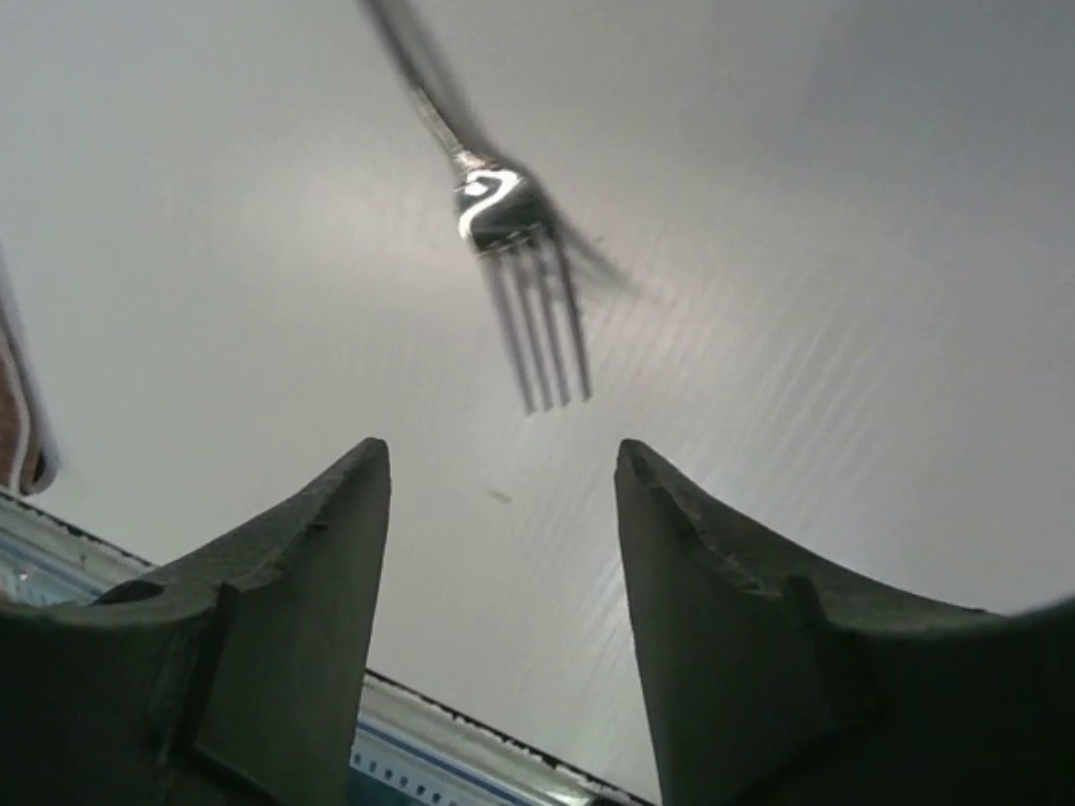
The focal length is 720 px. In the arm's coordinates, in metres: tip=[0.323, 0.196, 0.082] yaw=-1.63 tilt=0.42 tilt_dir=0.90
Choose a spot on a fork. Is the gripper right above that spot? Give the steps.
Fork: pixel (510, 223)
Where the gripper would land: (586, 288)
Gap right in the picture ~ -0.024 m
Gap up in the picture ~ 0.016 m
Picture right, in the arm's axes = (cos(yaw), sin(yaw)) = (cos(-1.63), sin(-1.63)) = (-0.059, -0.998)
Picture up, in the arm's axes = (-sin(yaw), cos(yaw)) = (0.998, -0.059)
Move = gap right * picture right + gap up * picture up = -0.024 * (-0.059, -0.998) + 0.016 * (0.998, -0.059) = (0.017, 0.023) m
Goal = tip + move = (0.323, 0.196) + (0.017, 0.023) = (0.340, 0.219) m
Length of the move = sqrt(0.017**2 + 0.023**2) = 0.029 m
Lined up (within 0.02 m)? 0.029 >= 0.02, so no
